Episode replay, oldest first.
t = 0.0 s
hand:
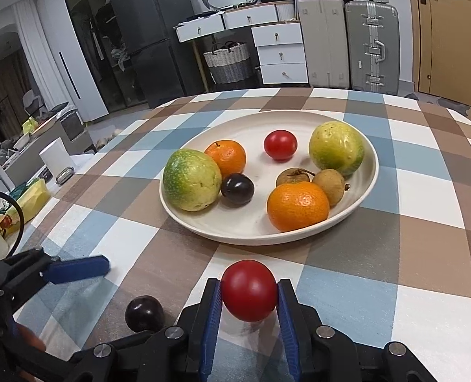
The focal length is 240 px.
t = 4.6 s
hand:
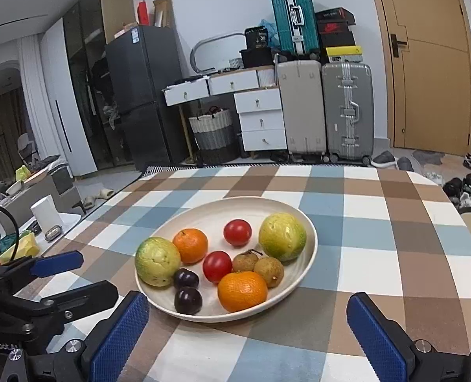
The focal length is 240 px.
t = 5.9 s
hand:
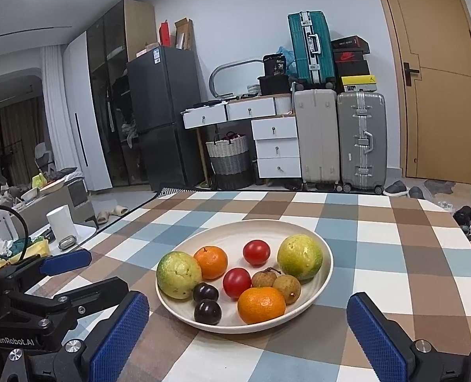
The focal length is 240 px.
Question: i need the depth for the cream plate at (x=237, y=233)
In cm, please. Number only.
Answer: 34.4

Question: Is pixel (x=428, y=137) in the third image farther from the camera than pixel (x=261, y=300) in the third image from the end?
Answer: yes

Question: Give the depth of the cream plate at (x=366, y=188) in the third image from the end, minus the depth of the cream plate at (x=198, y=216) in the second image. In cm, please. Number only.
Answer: -17.2

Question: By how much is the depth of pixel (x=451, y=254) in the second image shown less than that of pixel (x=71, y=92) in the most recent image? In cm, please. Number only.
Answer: 272.5

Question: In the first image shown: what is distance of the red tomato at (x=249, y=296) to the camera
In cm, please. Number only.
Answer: 9.9

